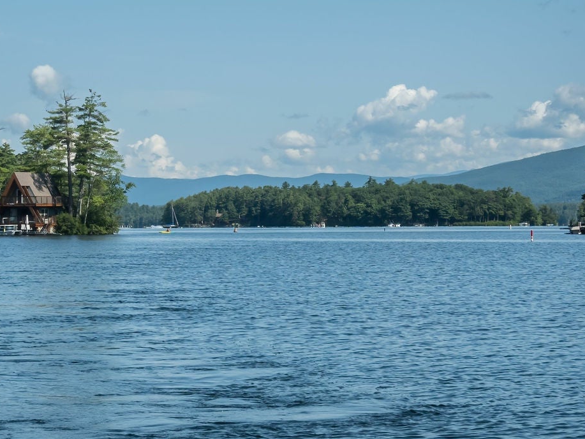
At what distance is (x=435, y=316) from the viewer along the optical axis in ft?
113

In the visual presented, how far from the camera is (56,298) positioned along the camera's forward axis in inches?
1597

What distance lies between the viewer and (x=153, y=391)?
19.7 meters

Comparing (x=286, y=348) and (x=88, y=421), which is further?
(x=286, y=348)

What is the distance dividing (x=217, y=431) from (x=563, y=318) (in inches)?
785

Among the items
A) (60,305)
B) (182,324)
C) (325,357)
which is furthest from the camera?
(60,305)

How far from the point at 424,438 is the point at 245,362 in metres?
8.71

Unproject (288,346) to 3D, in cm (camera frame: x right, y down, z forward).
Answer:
(-14, 336, 2677)

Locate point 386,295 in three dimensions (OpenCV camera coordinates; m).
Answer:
(3.97, 3.28, 43.93)

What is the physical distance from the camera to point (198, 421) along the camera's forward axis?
16909 millimetres

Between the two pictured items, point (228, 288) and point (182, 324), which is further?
point (228, 288)

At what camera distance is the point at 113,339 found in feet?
91.2

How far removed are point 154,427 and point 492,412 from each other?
19.1ft

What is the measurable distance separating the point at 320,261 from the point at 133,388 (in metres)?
59.7

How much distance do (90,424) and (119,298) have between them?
973 inches

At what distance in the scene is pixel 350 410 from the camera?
17908mm

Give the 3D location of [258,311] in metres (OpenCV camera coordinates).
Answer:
(-1.27, 3.38, 36.76)

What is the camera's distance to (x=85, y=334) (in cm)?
2862

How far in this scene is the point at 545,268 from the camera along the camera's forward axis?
213 ft

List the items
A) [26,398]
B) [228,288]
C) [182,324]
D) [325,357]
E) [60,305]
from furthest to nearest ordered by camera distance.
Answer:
[228,288] → [60,305] → [182,324] → [325,357] → [26,398]

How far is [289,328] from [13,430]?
15.7 m

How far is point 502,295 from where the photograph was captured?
43909 millimetres

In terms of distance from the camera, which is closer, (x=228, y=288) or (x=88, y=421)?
(x=88, y=421)
